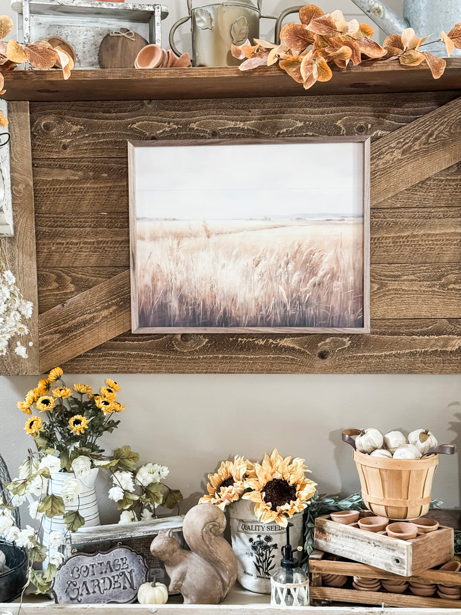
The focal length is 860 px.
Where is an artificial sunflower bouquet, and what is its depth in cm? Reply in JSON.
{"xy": [263, 486], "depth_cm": 183.3}
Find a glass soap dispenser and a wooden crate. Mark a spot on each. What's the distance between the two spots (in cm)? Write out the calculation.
Glass soap dispenser: pixel (289, 579), depth ~ 173.4 cm
Wooden crate: pixel (384, 546), depth ~ 171.3 cm
Difference in the image plane ~ 20.1 cm
Depth difference = 173.4 - 171.3 = 2.1 cm
Total distance = sqrt(difference in the image plane**2 + depth difference**2) = sqrt(20.1**2 + 2.1**2) = 20.2 cm
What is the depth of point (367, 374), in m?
1.995
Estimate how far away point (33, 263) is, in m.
2.010
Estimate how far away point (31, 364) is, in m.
2.020
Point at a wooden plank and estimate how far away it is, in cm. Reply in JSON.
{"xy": [84, 322], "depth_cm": 201.5}
